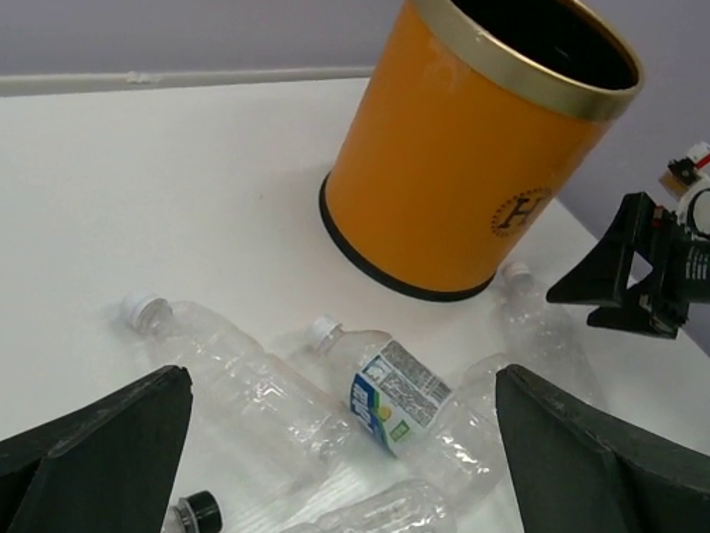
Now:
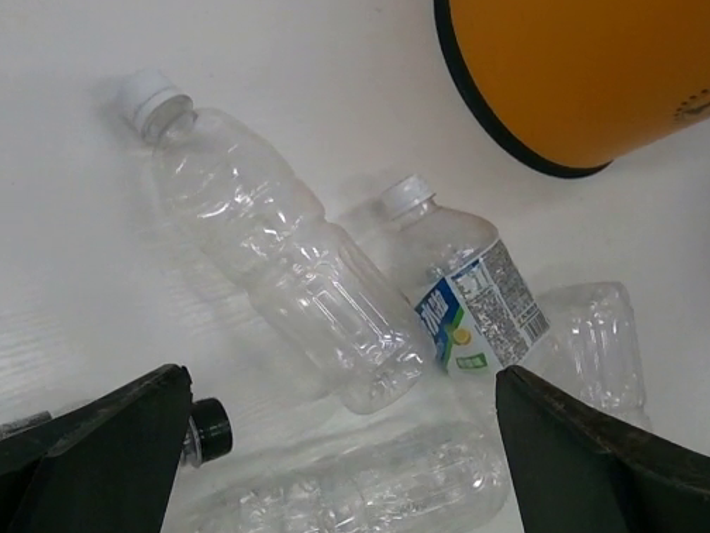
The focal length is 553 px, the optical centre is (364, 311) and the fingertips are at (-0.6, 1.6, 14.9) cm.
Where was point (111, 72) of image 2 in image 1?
[115, 301]
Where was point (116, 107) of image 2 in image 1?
[120, 319]
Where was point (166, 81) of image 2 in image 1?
[150, 292]
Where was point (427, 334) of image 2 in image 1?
[363, 423]
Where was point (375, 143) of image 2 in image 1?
[297, 307]
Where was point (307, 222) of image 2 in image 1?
[249, 354]
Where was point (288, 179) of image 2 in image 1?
[232, 331]
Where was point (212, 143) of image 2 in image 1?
[181, 322]
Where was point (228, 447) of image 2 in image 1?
[220, 528]
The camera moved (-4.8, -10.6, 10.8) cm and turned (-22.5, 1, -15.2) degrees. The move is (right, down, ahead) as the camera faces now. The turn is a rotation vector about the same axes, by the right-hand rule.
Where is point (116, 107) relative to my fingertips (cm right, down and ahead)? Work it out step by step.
Same point in image 1: (120, 319)
Lens distortion: small
Corrected for the turn = (120, 319) rotated by (22.5, -1, 15.2) degrees = (121, 17)
Shift in y = 17 − 107 = -90 px
Pixels from centre = 17 − 311 = -294 px
Depth = (focal length × move down − pixels from centre × move ahead) ÷ shift = (553 × (-10.6) − (-294) × 10.8) ÷ (-90) = (-5861.8 − (-3175.2)) ÷ (-90) = -2686.6 ÷ (-90) = 29.9 cm
Right of the camera ≈ -13.5 cm
Down from the camera ≈ -11.1 cm
Offset = (right, down, depth) − fingertips = (-13.5, -11.1, 29.9) − (-0.6, 1.6, 14.9) = (-12.9, -12.7, 15.0) cm
Between the fingers? no
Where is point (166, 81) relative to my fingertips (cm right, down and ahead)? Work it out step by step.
Same point in image 1: (150, 292)
Lens distortion: small
Corrected for the turn = (150, 292) rotated by (22.5, -1, 15.2) degrees = (158, -7)
Shift in y = -7 − 81 = -88 px
Pixels from centre = -7 − 311 = -318 px
Depth = (focal length × move down − pixels from centre × move ahead) ÷ shift = (553 × (-10.6) − (-318) × 10.8) ÷ (-88) = (-5861.8 − (-3434.4)) ÷ (-88) = -2427.4 ÷ (-88) = 27.6 cm
Right of the camera ≈ -10.0 cm
Down from the camera ≈ -11.6 cm
Offset = (right, down, depth) − fingertips = (-10.0, -11.6, 27.6) − (-0.6, 1.6, 14.9) = (-9.4, -13.2, 12.7) cm
Between the fingers? no
